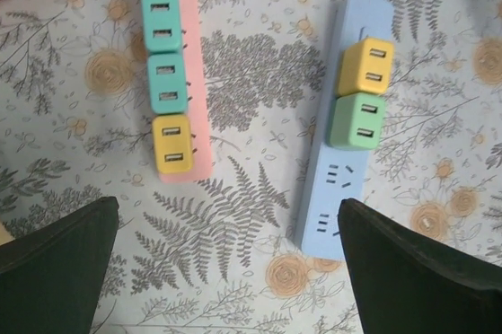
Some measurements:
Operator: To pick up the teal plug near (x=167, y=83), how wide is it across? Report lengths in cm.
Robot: 2.5 centimetres
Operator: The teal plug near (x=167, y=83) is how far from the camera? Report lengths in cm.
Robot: 26.2 centimetres
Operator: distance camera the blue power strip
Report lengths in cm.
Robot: 32.7 centimetres
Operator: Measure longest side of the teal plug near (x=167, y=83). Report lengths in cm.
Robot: 4.0 centimetres
